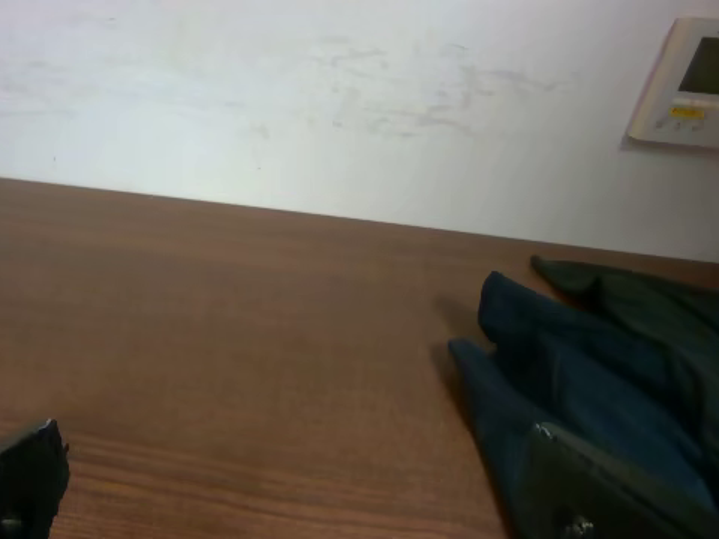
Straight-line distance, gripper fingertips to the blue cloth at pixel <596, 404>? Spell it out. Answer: thirty centimetres
